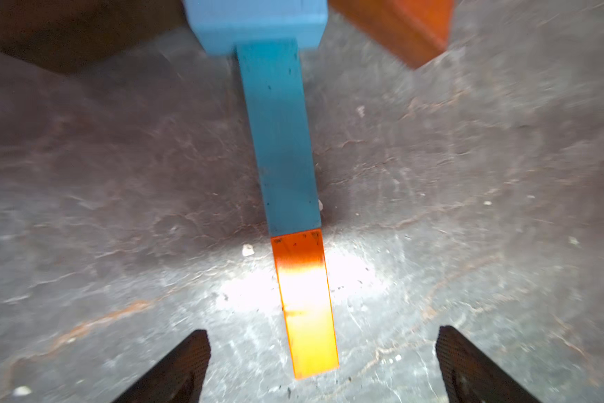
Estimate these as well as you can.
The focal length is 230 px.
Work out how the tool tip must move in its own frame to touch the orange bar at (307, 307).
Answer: 1.0 cm to the left, 2.7 cm down and 3.9 cm forward
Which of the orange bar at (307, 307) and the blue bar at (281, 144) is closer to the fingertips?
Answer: The orange bar
